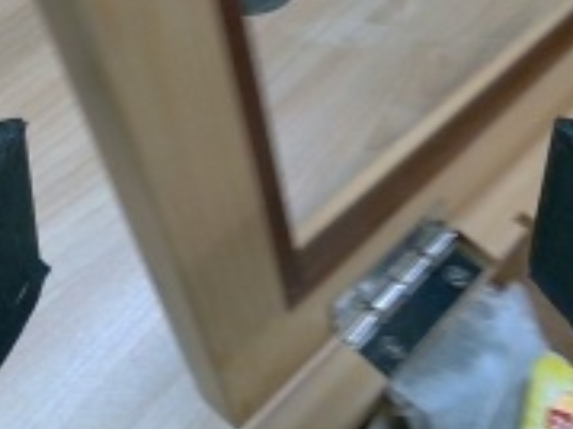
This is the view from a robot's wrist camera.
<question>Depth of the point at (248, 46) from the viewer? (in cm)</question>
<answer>9.5</answer>
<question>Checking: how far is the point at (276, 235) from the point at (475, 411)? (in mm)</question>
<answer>61</answer>
